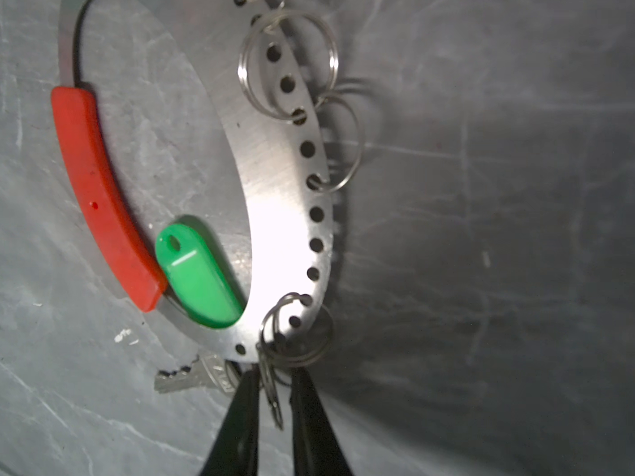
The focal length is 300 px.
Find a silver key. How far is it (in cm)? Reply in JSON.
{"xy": [209, 371], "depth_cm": 11.2}
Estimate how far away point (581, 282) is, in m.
0.07
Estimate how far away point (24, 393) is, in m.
0.17
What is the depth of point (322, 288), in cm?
8.7
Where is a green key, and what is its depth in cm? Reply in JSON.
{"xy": [186, 259], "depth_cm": 10.3}
